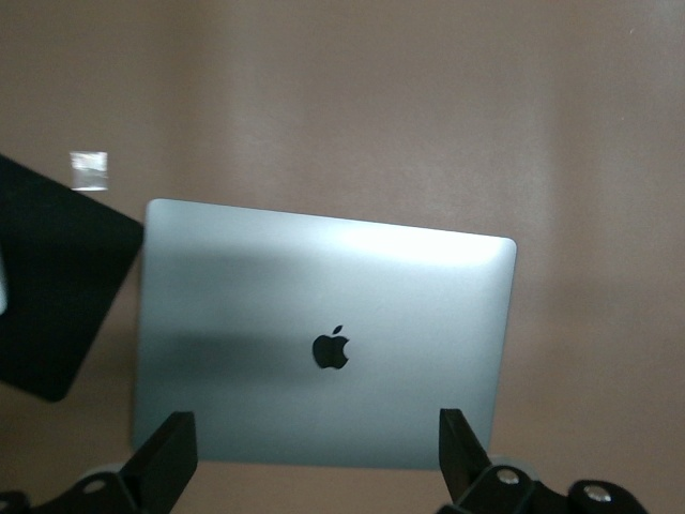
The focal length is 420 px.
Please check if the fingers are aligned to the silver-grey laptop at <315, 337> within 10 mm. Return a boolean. False
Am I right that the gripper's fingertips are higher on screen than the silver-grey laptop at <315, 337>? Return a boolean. False.
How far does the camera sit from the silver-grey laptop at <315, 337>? Maybe 343 mm.
